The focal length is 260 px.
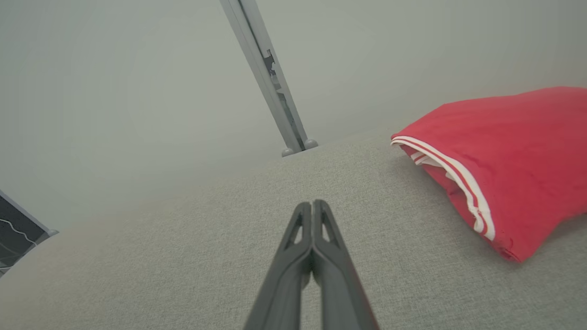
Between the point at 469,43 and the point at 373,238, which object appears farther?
the point at 469,43

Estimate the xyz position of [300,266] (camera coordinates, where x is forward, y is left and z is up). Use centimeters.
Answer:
(7.6, -0.2, -3.0)

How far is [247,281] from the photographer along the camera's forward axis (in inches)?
10.34

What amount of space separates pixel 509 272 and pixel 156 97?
805 mm

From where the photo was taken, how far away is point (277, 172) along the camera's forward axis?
0.43m

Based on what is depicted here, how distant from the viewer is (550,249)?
18.3 cm

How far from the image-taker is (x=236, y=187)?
0.45 metres

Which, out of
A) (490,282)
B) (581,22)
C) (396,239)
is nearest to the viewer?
(490,282)

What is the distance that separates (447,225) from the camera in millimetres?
235

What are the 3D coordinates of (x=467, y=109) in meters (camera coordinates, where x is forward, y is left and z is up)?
(0.284, -0.193, 0.062)

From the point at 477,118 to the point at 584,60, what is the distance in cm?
70.2

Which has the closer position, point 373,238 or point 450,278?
point 450,278

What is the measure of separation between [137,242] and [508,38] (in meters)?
0.91

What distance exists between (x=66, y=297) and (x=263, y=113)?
1.829ft

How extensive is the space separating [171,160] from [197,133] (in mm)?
133

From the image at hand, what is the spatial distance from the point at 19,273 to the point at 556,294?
2.847 feet

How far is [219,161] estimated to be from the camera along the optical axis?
820 millimetres

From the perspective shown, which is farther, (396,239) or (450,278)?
(396,239)

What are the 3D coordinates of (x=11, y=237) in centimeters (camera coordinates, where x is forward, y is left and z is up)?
(127.0, 138.1, -35.4)

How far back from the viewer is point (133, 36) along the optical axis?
66.0 centimetres

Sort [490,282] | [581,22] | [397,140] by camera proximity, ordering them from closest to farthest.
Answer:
[490,282], [397,140], [581,22]

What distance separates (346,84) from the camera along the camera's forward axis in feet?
2.30

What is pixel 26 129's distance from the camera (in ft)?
2.56
